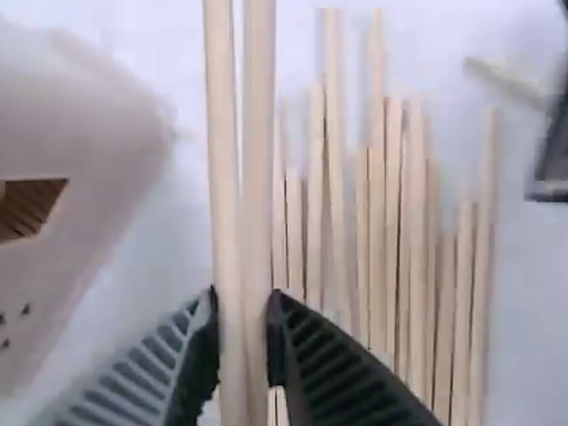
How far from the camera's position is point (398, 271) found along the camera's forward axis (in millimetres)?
218

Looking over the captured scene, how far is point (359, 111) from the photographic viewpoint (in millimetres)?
210

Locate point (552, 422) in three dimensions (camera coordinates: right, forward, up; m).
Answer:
(0.094, 0.218, -0.073)

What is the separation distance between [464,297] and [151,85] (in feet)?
0.441

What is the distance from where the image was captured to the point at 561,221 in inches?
8.09

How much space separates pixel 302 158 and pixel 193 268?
60mm

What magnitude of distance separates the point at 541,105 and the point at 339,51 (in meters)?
0.068

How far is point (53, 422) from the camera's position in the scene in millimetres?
91

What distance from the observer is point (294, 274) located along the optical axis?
223 millimetres

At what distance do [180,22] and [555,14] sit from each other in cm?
12.4

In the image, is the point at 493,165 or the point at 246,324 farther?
the point at 493,165

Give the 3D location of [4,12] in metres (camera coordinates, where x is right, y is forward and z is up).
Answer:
(-0.104, 0.224, 0.075)

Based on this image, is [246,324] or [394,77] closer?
[246,324]

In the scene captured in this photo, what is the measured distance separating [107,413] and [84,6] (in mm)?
170

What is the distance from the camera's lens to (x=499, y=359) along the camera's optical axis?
8.54 inches

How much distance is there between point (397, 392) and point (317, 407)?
1.3 centimetres

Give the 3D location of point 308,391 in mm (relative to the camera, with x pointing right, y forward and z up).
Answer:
(4, 102, -30)

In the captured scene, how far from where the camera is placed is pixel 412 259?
8.44 inches

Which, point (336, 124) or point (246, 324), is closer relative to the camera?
point (246, 324)

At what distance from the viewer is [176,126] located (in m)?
0.222

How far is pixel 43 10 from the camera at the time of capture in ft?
0.727
